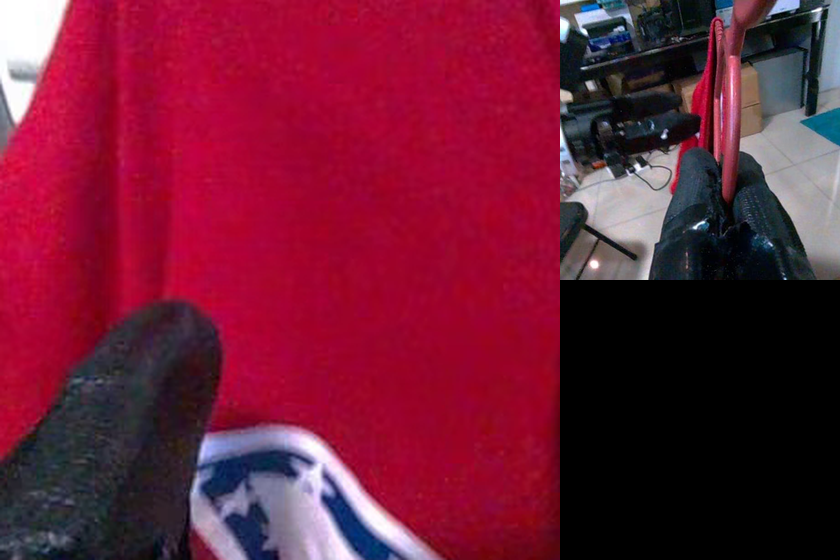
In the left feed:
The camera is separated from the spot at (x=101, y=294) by fifteen centimetres.
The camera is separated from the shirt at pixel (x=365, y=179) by eleven centimetres.
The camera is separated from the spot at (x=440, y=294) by eleven centimetres.
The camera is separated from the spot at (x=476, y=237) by eleven centimetres.
